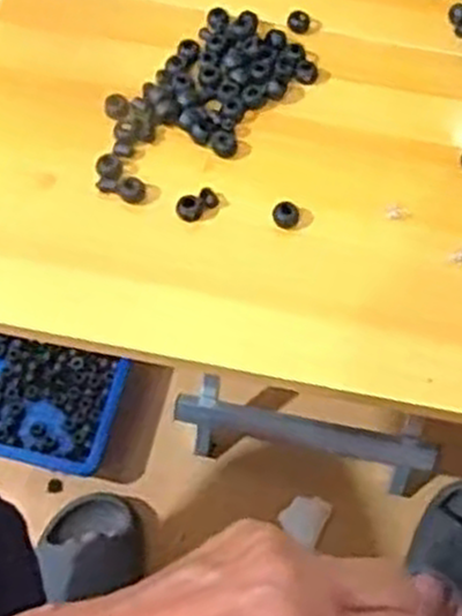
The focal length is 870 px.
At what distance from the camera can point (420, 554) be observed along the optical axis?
2.898 feet

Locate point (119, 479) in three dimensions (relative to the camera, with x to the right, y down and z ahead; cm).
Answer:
(-11.7, 18.2, 95.3)

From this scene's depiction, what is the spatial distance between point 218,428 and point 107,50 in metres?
0.485

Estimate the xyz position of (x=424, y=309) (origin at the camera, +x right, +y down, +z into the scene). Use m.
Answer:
(0.120, 0.001, 0.529)

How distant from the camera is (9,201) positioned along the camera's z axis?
1.803ft

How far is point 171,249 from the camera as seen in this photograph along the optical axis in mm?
548

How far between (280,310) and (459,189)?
5.84 inches

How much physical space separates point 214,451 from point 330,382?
18.49 inches

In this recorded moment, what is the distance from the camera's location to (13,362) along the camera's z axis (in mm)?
1009

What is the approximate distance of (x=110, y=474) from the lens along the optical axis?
0.957m

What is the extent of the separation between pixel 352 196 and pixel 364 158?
1.28 inches

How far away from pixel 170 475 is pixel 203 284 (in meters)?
0.469

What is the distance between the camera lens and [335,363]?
522mm

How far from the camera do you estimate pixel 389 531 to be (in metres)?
0.918

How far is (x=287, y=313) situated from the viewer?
0.536 metres

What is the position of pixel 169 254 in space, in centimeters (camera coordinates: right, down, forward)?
(-3.8, -3.4, 54.7)

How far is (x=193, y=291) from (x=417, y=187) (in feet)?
0.541

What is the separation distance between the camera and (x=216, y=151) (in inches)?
22.70
